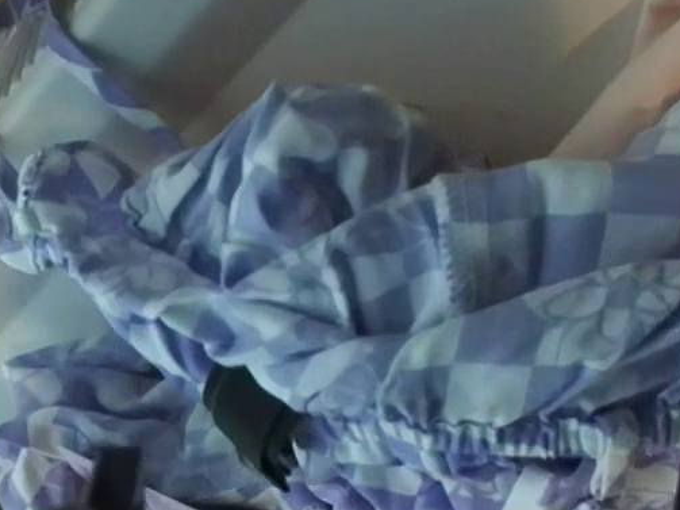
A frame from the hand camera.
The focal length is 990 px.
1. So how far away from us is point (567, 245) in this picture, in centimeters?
Point (567, 245) sits about 20.4 centimeters away.
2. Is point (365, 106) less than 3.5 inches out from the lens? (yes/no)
no
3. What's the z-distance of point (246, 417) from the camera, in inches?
8.7 inches.
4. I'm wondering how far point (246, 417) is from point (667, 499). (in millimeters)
Looks like 96 millimeters.
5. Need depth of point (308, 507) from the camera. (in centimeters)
Approximately 24.6 centimeters.
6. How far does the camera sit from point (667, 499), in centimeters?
It's about 22.8 centimeters away.
